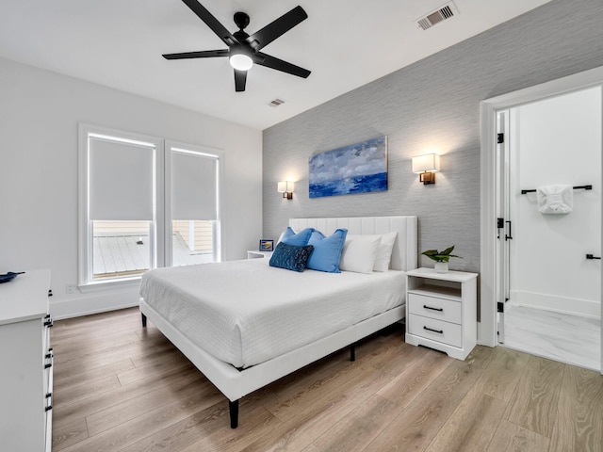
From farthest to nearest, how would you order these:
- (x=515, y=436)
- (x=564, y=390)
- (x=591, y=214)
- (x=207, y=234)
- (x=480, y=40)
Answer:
(x=207, y=234) > (x=591, y=214) > (x=480, y=40) > (x=564, y=390) > (x=515, y=436)

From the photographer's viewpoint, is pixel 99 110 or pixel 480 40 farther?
pixel 99 110

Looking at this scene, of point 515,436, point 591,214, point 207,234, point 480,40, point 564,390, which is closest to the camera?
point 515,436

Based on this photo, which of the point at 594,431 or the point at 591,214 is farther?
the point at 591,214

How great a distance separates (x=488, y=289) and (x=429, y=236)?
0.71m

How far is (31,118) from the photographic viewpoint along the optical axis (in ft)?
10.2

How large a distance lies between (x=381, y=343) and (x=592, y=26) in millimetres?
2997

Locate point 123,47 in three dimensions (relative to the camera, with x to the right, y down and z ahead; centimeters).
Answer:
(-178, -179, 275)

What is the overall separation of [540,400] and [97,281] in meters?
4.60

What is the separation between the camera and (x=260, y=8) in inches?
88.7

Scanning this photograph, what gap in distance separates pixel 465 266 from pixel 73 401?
326 centimetres

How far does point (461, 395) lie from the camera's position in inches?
71.4

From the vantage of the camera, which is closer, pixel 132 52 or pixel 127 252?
pixel 132 52

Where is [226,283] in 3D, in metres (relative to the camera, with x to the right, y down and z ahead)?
(-0.63, 0.49, 2.30)

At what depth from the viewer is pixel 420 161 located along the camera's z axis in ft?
9.16

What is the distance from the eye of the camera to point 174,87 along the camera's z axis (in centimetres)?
356

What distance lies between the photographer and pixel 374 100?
339 centimetres

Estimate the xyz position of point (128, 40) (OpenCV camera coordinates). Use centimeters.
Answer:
(-166, -179, 263)

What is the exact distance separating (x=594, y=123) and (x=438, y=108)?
203cm

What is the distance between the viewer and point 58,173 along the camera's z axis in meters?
3.29

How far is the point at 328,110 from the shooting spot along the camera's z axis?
13.1 ft

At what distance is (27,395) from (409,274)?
103 inches

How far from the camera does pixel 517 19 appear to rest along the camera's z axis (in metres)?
2.32
